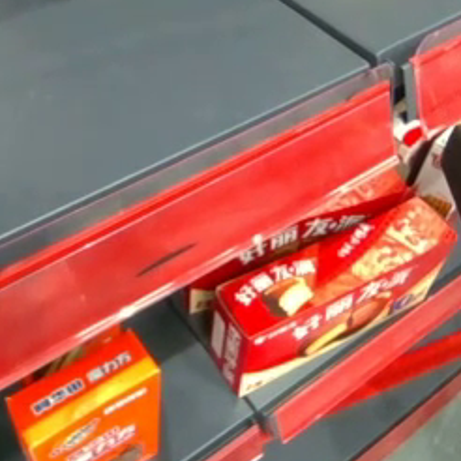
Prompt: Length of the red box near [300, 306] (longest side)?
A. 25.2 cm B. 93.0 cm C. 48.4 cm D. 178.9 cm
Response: A.

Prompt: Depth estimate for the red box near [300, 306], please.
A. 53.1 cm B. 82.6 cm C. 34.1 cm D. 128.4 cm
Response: A.

